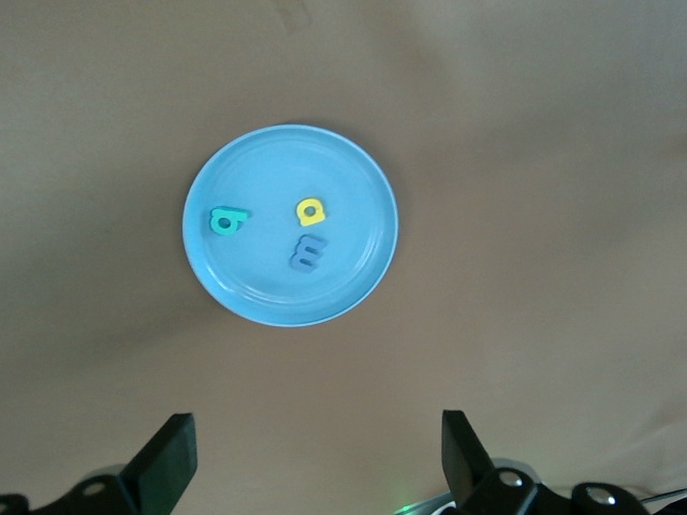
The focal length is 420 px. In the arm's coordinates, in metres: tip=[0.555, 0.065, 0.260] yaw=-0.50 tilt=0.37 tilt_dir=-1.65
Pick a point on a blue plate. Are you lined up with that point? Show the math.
Blue plate: at (292, 215)
Where the gripper would land: (292, 216)
Gap right in the picture ≈ 0.000 m
Gap up in the picture ≈ 0.001 m
Picture right, in the arm's axes = (cos(yaw), sin(yaw)) = (cos(-0.50), sin(-0.50)) = (0.878, -0.479)
Picture up, in the arm's axes = (-sin(yaw), cos(yaw)) = (0.479, 0.878)
Move = gap right * picture right + gap up * picture up = 0.000 * (0.878, -0.479) + 0.001 * (0.479, 0.878) = (0.000, 0.001) m
Goal = tip + move = (0.555, 0.065) + (0.000, 0.001) = (0.555, 0.066) m
Length of the move = sqrt(0.000^2 + 0.001^2) = 0.001 m
Lined up (within 0.02 m)? 0.001 < 0.02, so yes
